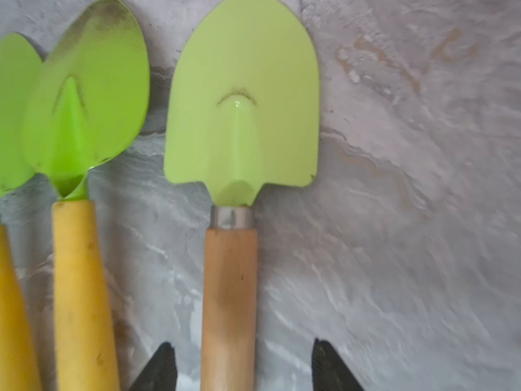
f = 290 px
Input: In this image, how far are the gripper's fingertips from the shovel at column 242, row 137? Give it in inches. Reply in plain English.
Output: From the end effector fingertips to the shovel at column 242, row 137 it is 3.1 inches.
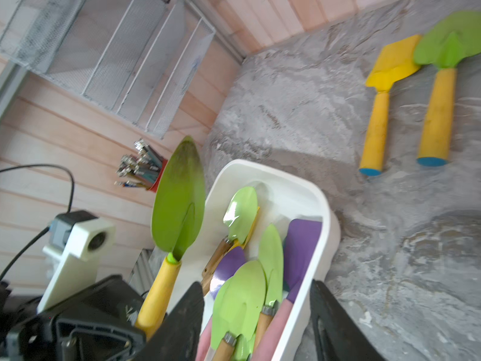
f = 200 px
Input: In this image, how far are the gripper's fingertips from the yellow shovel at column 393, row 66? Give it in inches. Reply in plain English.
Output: From the end effector fingertips to the yellow shovel at column 393, row 66 it is 12.1 inches.
